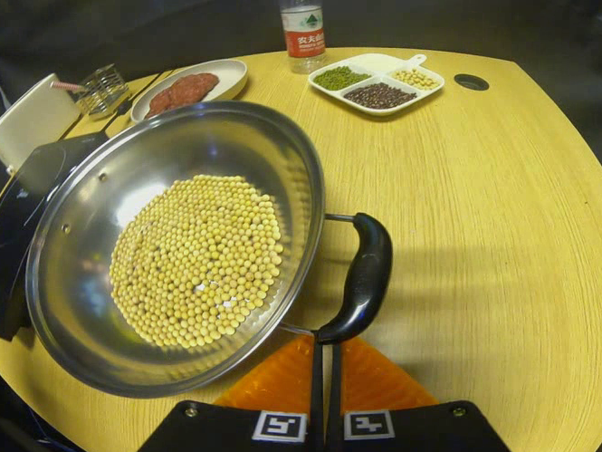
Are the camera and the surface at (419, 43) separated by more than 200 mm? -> Yes
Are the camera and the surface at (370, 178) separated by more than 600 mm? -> No
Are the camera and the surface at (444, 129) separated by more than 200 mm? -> Yes
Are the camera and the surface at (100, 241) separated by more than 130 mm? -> Yes
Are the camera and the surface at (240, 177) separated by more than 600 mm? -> No
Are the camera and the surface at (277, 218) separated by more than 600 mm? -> No
